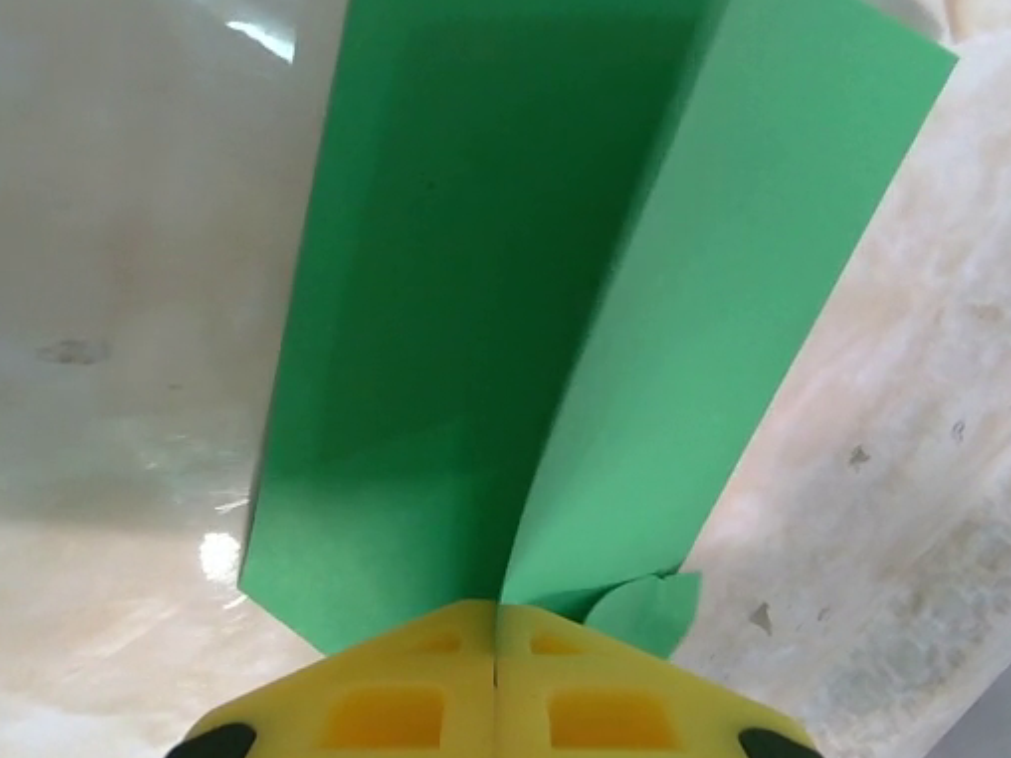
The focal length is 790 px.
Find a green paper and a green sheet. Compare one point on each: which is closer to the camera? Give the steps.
Green paper: at (810, 96), depth ≈ 10.7 cm
Green sheet: at (572, 100), depth ≈ 8.6 cm
Depths: 8.6 < 10.7
Closer to the camera: green sheet
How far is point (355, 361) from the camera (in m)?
0.091
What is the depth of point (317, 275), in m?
0.085
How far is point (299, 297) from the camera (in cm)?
8.6
